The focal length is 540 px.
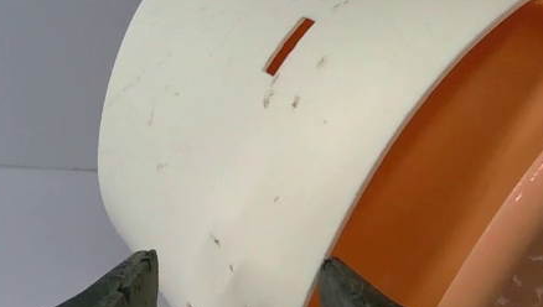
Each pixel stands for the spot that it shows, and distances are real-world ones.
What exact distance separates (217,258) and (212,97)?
0.051m

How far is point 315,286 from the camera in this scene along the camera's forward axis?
134mm

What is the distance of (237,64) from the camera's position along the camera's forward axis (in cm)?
16.9

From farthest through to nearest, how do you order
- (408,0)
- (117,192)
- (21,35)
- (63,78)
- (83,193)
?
(83,193) → (63,78) → (21,35) → (117,192) → (408,0)

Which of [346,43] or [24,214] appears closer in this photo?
[346,43]

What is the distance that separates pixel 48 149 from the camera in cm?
38.3

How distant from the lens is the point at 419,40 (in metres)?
0.136

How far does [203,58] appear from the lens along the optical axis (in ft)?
0.585

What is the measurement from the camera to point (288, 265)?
139 millimetres

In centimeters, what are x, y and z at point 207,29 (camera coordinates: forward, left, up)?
(18.2, 2.2, 4.1)

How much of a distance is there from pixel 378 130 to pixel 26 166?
0.324m

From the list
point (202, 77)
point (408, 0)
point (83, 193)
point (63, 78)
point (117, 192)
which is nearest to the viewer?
point (408, 0)

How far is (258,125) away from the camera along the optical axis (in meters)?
0.156

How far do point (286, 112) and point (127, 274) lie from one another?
0.062m

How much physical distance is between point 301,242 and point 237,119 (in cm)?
4.5

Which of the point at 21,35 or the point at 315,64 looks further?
the point at 21,35

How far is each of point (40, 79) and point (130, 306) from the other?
0.925 feet

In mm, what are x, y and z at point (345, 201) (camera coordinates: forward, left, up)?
(130, -18, -12)

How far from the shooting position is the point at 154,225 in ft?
0.615

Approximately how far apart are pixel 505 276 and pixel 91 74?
31.1 centimetres

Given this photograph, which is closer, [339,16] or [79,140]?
[339,16]

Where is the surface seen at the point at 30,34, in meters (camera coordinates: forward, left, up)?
(0.331, 0.150, 0.074)

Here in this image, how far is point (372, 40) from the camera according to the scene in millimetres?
144
